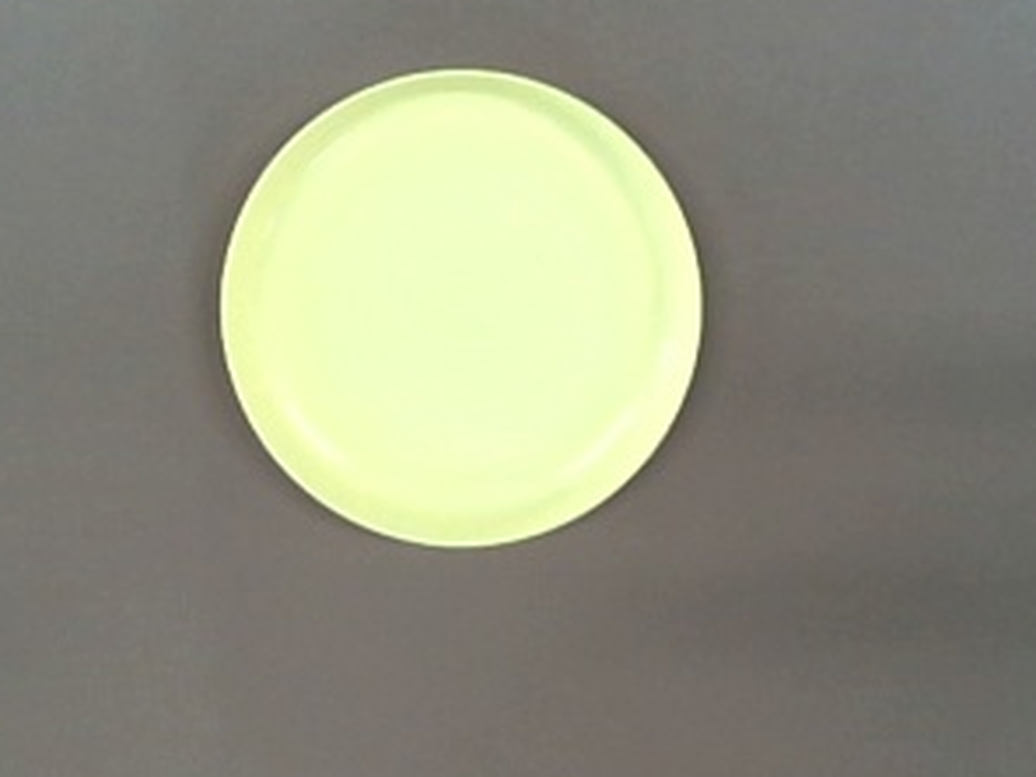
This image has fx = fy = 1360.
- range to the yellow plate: 0.532 metres
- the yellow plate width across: 0.185 metres
